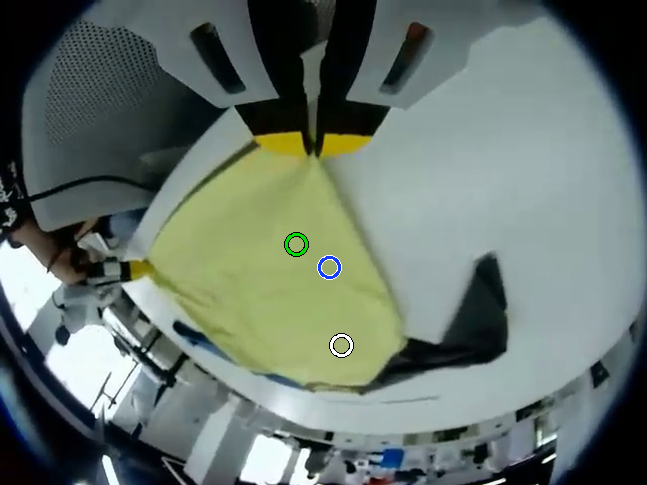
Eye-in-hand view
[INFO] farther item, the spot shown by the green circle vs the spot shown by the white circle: The spot shown by the white circle
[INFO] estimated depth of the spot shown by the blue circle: 19.0 centimetres
